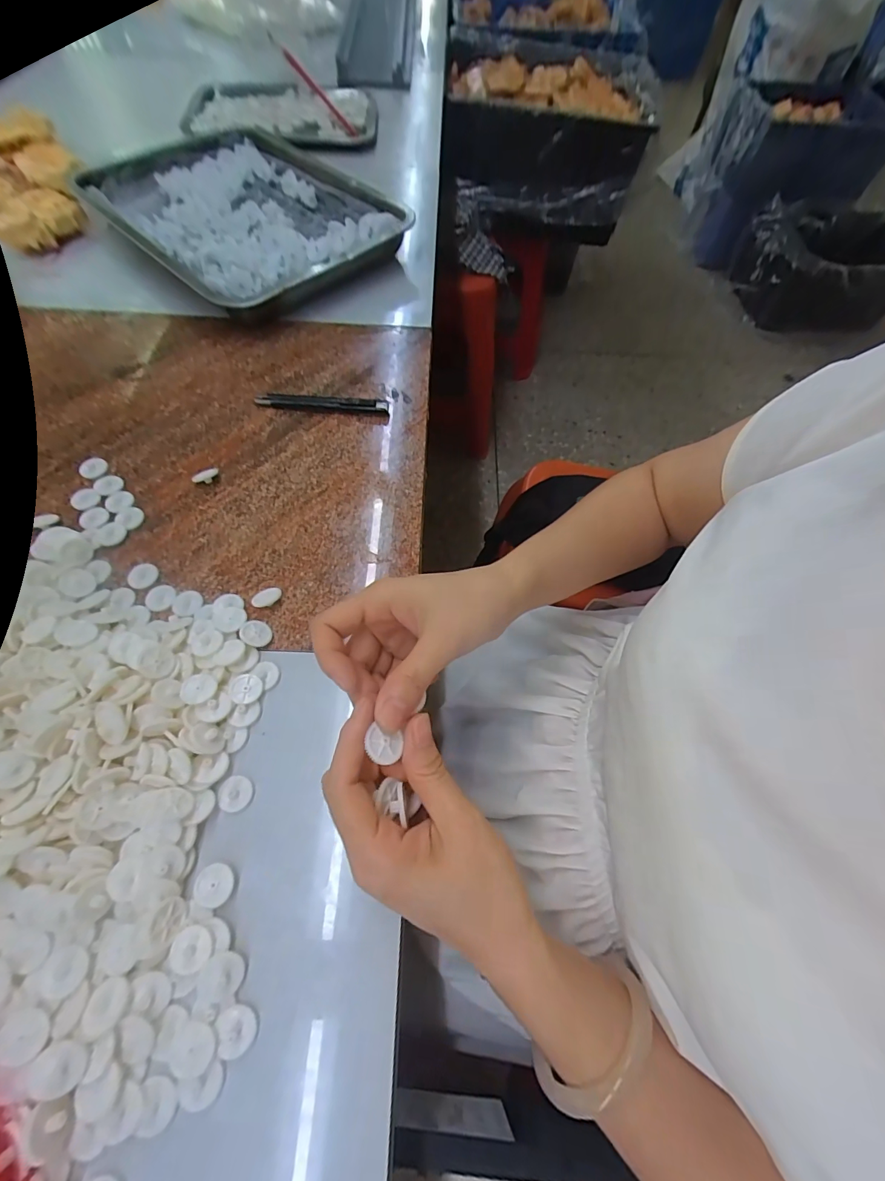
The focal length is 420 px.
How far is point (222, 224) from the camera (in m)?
0.515
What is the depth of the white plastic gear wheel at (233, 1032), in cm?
21.8
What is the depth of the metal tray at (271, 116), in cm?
71.0
